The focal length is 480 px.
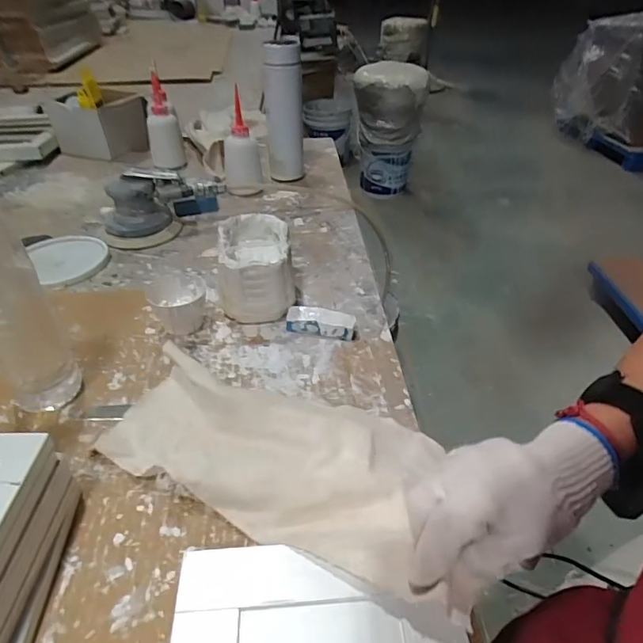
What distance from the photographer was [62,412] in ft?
1.482

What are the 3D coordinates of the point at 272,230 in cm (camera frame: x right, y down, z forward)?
(-5.9, -11.2, 58.9)

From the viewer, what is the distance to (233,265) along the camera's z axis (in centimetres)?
49.9

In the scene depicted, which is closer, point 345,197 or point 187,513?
point 187,513

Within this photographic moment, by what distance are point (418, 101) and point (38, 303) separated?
2.443 metres

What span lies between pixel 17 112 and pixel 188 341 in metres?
1.104

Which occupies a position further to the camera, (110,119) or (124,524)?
(110,119)

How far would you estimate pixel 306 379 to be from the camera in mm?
484

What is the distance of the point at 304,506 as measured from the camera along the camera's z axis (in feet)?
1.182

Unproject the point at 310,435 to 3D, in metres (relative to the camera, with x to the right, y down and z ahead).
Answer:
(-0.009, 0.094, 0.397)

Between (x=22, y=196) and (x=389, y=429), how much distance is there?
816 mm

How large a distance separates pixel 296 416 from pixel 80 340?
284mm

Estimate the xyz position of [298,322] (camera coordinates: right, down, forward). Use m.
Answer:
(-0.026, 0.001, 0.535)

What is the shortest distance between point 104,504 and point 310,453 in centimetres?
16.6

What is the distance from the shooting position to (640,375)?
1.072ft

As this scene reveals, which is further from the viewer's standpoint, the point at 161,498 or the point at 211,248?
the point at 211,248

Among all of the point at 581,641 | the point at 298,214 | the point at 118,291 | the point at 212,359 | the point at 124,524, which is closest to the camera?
the point at 581,641

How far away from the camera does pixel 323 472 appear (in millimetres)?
375

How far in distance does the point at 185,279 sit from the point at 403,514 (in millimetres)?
435

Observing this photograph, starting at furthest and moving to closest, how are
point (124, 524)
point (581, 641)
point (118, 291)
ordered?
point (118, 291), point (124, 524), point (581, 641)

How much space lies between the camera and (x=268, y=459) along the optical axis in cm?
38.8

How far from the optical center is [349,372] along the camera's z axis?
496 mm

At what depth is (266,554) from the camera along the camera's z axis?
1.092 feet
